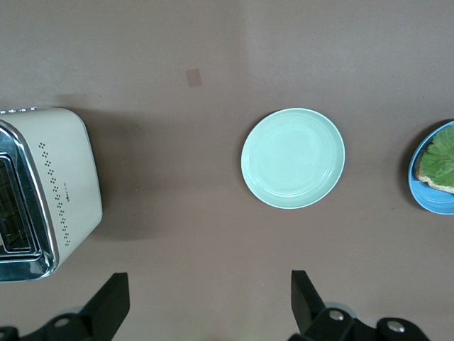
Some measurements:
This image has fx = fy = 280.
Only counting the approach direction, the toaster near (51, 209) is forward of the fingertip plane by 23.2 centimeters.
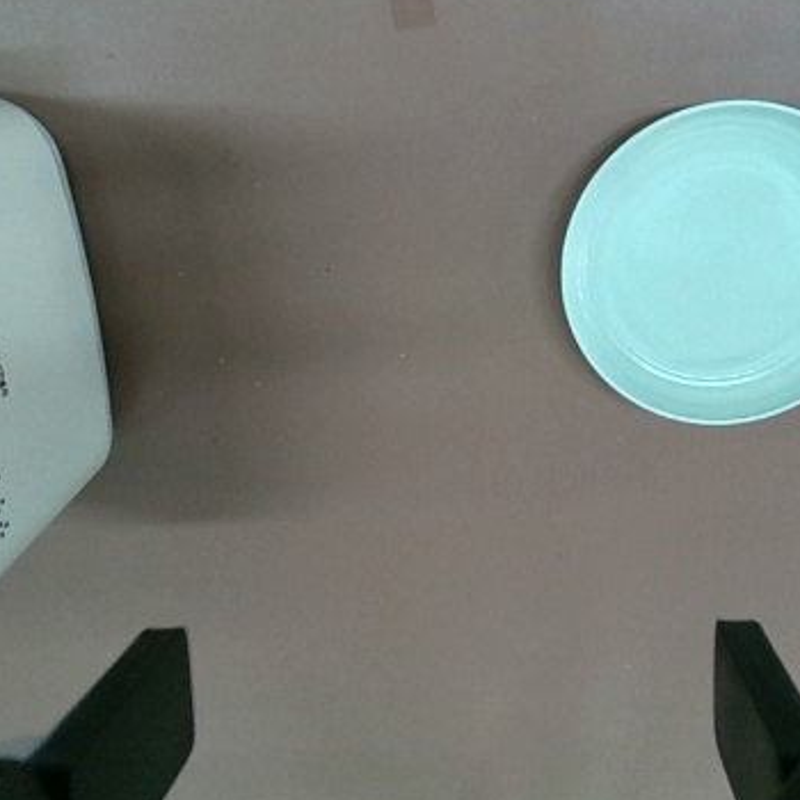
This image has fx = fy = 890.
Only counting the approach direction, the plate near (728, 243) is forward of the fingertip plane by 38.1 centimeters.
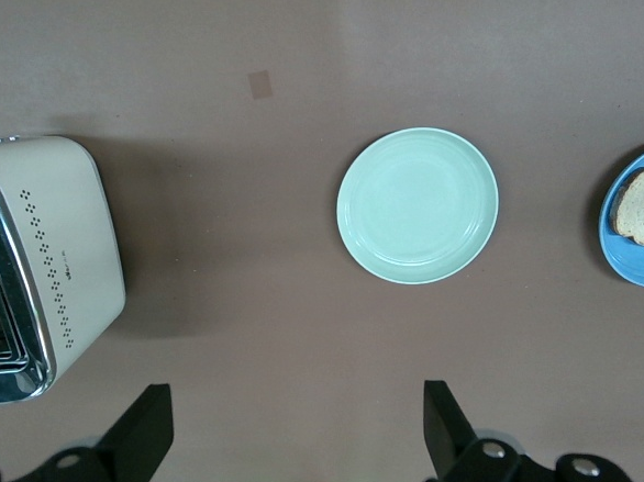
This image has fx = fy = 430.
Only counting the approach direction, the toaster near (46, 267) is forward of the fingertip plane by 24.4 centimeters.
